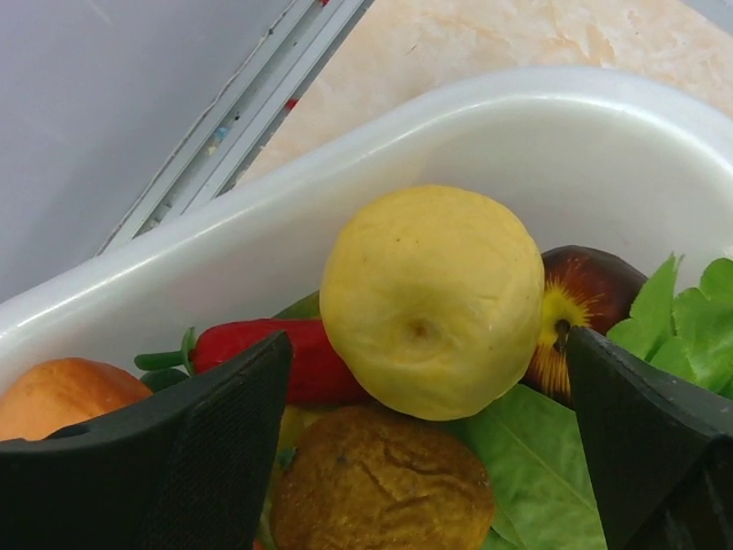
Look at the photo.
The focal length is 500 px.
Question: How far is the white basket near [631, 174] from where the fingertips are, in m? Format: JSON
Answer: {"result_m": 0.081}

